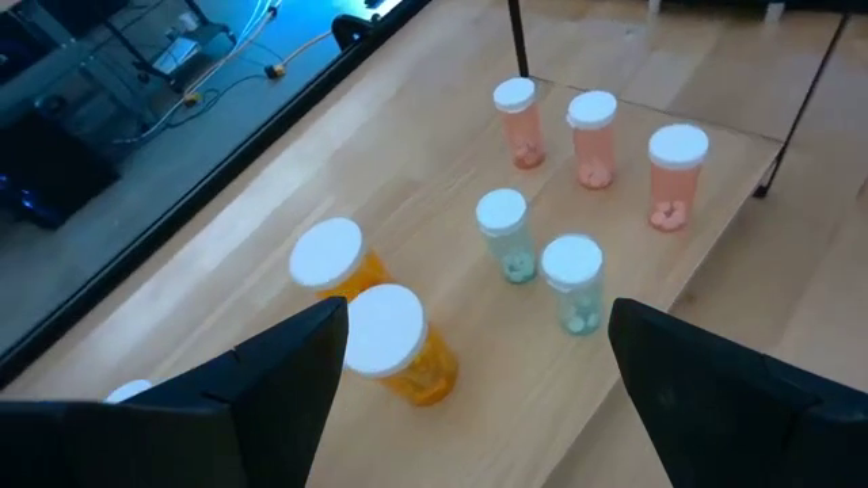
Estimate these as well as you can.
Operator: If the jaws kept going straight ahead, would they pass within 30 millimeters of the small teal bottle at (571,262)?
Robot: No
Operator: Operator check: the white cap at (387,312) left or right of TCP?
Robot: Left
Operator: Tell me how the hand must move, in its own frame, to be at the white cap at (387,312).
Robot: Left by 34 millimeters; down by 44 millimeters; forward by 88 millimeters
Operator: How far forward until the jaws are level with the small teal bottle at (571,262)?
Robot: 87 millimeters
